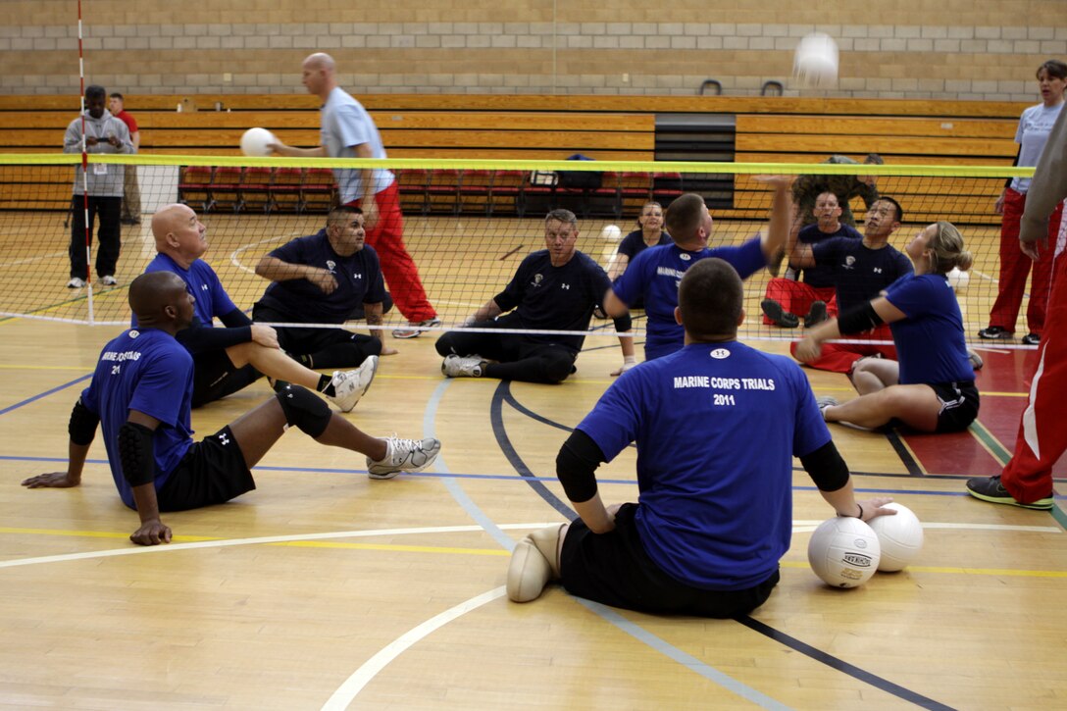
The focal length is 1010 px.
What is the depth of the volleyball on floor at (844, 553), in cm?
410.2
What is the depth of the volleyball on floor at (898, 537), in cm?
429.3
